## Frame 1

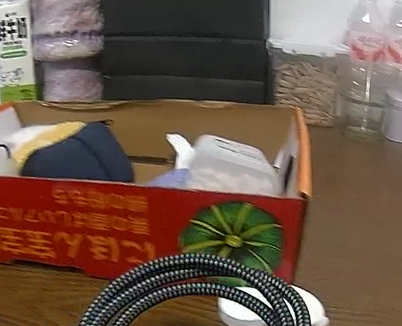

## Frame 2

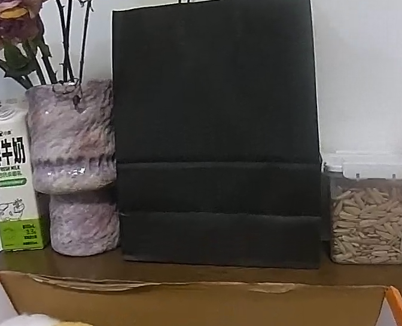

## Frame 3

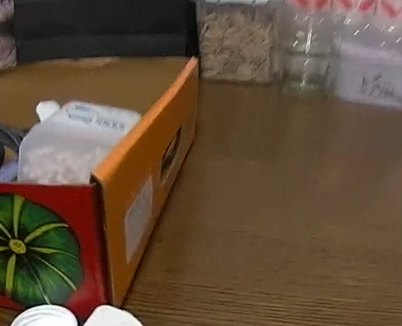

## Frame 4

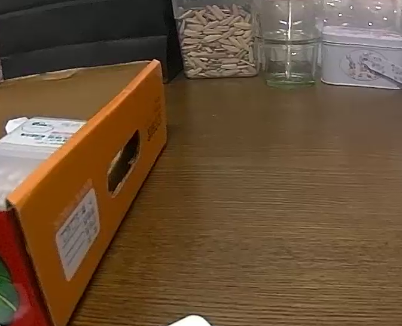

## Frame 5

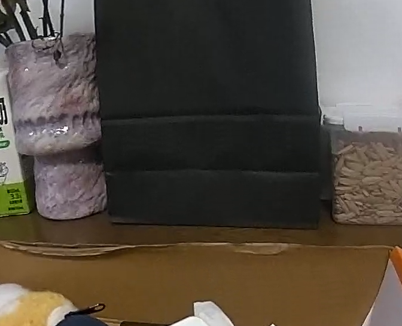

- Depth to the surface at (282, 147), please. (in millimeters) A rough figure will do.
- 474 millimetres
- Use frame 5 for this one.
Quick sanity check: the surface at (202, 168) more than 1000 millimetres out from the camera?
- no
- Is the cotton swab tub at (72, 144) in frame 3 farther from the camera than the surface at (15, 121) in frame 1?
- no
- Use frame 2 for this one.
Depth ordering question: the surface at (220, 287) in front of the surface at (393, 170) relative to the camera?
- yes
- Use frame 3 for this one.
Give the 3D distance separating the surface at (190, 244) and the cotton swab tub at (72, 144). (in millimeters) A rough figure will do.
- 86 millimetres
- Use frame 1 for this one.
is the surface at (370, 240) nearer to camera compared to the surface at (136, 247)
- no
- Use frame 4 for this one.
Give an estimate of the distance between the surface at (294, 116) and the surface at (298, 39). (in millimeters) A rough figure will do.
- 148 millimetres
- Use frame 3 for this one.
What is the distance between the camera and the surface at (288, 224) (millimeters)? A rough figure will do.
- 265 millimetres
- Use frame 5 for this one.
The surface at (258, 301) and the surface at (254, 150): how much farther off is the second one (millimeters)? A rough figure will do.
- 203 millimetres
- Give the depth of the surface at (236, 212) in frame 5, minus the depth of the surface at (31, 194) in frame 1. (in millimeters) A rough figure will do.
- 241 millimetres
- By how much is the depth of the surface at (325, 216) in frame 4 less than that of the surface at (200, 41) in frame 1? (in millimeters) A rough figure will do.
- 401 millimetres
